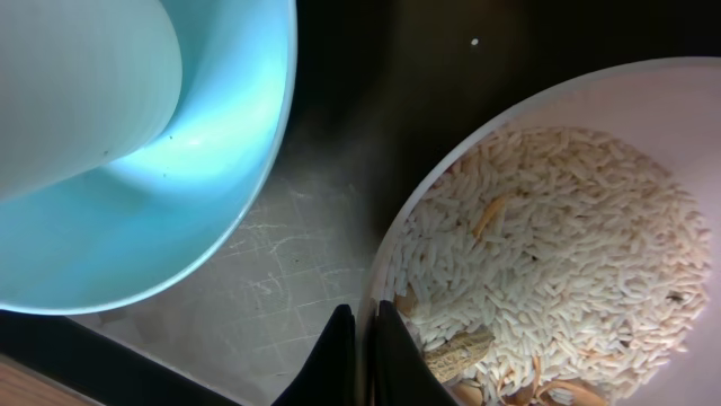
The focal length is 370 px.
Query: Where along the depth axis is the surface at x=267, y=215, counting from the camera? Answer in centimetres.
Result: 12.4 cm.
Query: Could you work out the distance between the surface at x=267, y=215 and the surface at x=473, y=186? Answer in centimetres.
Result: 6.7 cm.
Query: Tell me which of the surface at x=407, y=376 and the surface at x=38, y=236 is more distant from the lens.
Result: The surface at x=38, y=236.
